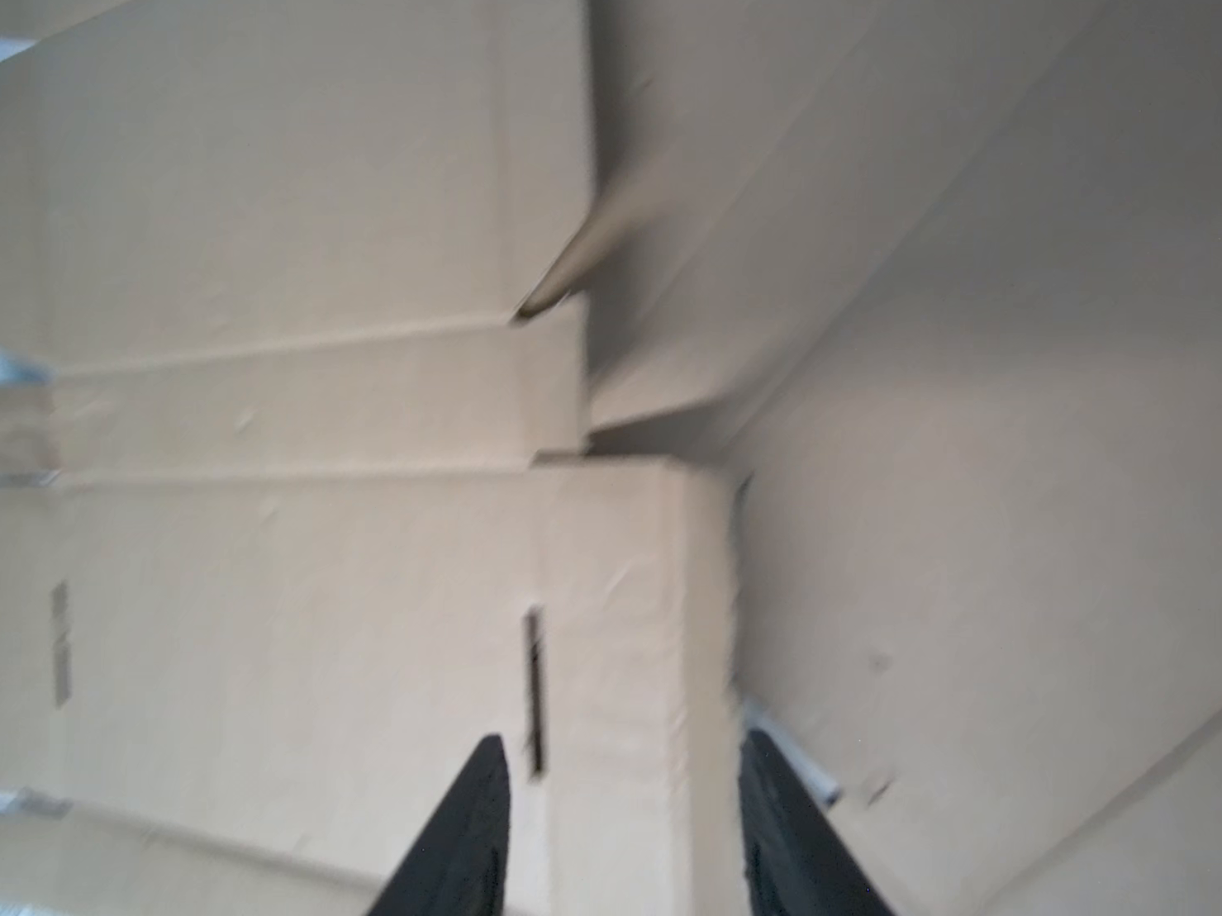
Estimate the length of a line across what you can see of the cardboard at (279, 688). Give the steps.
True span ≈ 16.5 cm
Edge pixels: (271, 479), (286, 856)
Apparent span = √((286 − 271)² + (856 − 479)²) = 377 px
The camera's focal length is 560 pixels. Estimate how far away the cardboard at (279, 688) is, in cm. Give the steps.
Depth = focal length × true span ÷ apparent span = 560 × 16.5 ÷ 377 = 24.5 cm
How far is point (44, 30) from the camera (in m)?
0.29
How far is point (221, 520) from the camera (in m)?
0.27
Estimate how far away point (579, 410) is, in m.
0.21
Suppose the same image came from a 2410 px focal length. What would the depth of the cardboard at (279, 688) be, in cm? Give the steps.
Depth = focal length × true span ÷ apparent span = 2410 × 16.5 ÷ 377 = 105.5 cm
